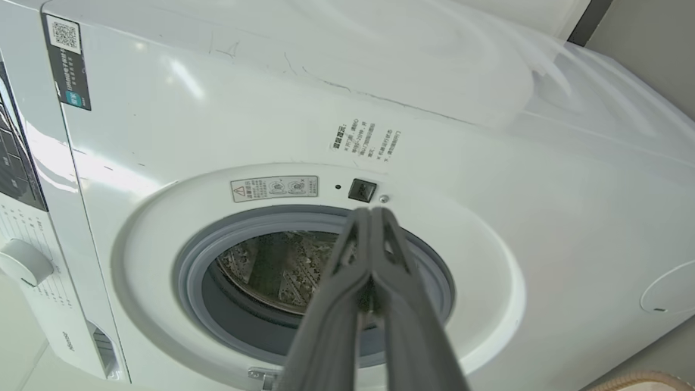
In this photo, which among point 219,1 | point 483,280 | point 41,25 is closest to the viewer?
point 41,25

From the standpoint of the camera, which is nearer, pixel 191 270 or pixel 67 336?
pixel 191 270

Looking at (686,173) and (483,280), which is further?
(483,280)

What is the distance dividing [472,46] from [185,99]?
1.154 feet

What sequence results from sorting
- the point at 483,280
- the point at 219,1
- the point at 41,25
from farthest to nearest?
the point at 483,280 → the point at 219,1 → the point at 41,25

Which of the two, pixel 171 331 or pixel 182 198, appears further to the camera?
pixel 171 331

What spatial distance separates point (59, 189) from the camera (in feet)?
1.13

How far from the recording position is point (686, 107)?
53.3 centimetres

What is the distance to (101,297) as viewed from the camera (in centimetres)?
45.4

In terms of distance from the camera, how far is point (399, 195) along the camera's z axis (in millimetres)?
348

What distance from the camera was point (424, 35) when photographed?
435 mm

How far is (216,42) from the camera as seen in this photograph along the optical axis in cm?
26.8

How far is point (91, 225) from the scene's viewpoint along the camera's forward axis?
371 mm

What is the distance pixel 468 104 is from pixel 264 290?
0.48 meters

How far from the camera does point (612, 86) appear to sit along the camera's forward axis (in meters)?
0.52

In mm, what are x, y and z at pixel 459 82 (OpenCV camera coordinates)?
(103, -104, 339)

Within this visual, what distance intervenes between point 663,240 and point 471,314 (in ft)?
0.75

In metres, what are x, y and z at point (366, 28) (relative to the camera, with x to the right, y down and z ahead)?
(0.020, -0.173, 0.387)

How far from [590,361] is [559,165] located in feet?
1.26

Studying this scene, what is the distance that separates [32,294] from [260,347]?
296 millimetres

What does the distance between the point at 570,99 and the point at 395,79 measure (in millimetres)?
240

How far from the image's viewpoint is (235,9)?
0.32m

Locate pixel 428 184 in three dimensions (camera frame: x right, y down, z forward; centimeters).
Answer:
(6.9, -1.0, 31.4)
